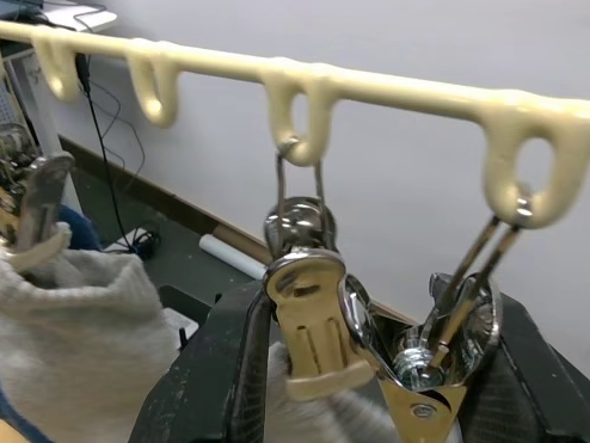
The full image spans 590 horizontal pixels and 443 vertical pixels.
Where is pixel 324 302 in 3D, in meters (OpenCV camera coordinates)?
(0.006, 0.016, 0.092)

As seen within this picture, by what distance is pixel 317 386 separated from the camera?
0.318ft

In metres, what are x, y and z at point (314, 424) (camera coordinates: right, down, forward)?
(0.005, 0.049, 0.111)

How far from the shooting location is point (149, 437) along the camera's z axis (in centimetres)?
6.1

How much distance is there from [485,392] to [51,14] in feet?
3.883

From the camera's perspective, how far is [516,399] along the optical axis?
0.064m

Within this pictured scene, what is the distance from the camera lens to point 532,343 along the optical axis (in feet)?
0.228

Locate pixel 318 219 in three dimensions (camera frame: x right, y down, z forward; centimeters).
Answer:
(0.5, 0.0, 10.6)

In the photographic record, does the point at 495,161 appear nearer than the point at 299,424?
Yes

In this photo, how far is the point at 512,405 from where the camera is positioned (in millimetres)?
65

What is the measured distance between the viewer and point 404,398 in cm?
7.8

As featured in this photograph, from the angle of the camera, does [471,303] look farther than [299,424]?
No

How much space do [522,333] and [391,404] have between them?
0.082 ft

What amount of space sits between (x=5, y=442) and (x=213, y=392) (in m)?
0.343

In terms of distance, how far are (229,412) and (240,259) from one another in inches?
48.04

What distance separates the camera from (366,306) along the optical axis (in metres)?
0.085

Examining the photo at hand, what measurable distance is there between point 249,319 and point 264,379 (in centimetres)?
1.0

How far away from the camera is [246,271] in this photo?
1260 mm

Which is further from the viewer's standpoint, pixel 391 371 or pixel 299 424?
pixel 299 424

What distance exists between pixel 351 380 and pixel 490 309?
3.5cm

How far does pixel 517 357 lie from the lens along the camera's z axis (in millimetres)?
67
